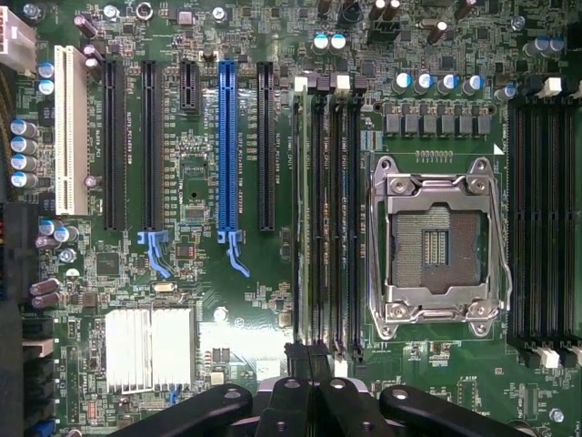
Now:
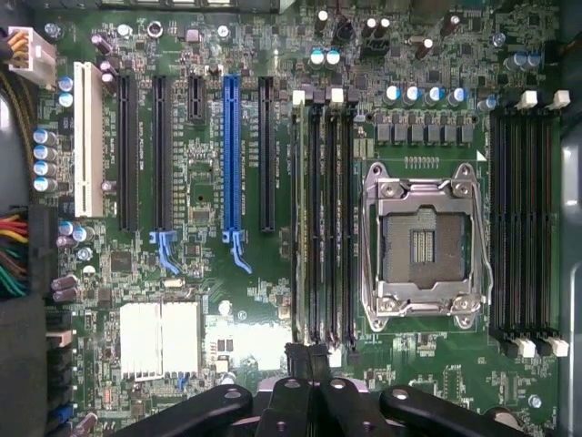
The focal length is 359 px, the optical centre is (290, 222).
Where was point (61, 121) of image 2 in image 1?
[41, 111]
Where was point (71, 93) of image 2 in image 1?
[52, 80]
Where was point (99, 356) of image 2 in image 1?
[83, 367]
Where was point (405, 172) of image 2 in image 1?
[416, 167]
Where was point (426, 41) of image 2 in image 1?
[440, 24]
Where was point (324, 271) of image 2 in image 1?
[328, 274]
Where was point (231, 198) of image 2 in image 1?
[227, 195]
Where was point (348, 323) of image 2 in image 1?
[355, 331]
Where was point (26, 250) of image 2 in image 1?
[2, 252]
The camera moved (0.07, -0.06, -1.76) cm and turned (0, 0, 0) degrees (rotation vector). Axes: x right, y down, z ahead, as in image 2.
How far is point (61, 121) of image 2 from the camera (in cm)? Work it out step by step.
Match in image 1: (41, 111)
Lens distortion: small
Without the rotation = (41, 111) rotated by (0, 0, 0) degrees = (41, 111)
Disparity in x = 41 - 61 = -20 px
Pixels from centre = 41 - 290 = -249 px
Depth = (focal length × move right - pixels from centre × move ahead) / disparity = (359 × 0.07 - (-249) × (-1.76)) / (-20) = (25.13 - 438.24) / (-20) = -413.11 / (-20) = 20.7 cm
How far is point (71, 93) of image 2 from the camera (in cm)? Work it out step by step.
Match in image 1: (52, 80)
Lens distortion: small
Without the rotation = (52, 80) rotated by (0, 0, 0) degrees = (52, 80)
Disparity in x = 52 - 71 = -19 px
Pixels from centre = 52 - 290 = -238 px
Depth = (focal length × move right - pixels from centre × move ahead) / disparity = (359 × 0.07 - (-238) × (-1.76)) / (-19) = (25.13 - 418.88) / (-19) = -393.75 / (-19) = 20.7 cm
